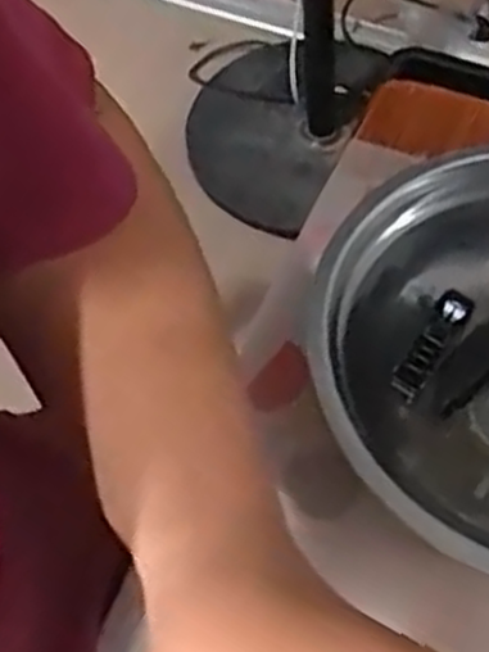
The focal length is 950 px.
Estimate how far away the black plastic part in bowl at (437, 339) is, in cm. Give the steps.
Edge pixels: (463, 295), (397, 391)
True span ≈ 5.3 cm
Span in pixels = √((463 - 397)² + (391 - 295)²) = 116 px
Distance from the camera = focal length × true span / span in pixels = 950 × 5.3 / 116 = 43.4 cm
